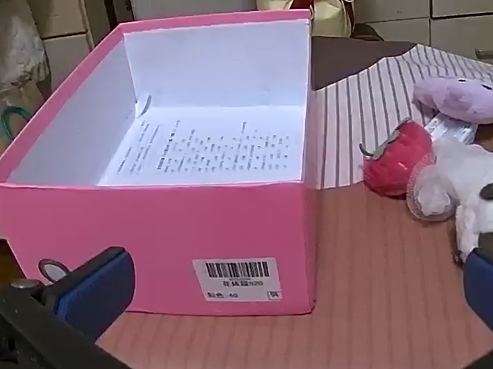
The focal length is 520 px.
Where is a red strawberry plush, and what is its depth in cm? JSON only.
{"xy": [402, 158], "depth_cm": 40.5}
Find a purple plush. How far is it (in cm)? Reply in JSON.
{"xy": [475, 100], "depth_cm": 44.2}
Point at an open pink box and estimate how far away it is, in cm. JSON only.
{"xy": [156, 217], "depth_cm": 28.1}
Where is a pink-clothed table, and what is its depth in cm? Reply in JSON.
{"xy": [392, 327], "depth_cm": 31.0}
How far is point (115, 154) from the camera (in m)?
0.504
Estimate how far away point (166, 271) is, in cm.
30.5
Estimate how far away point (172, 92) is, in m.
0.562
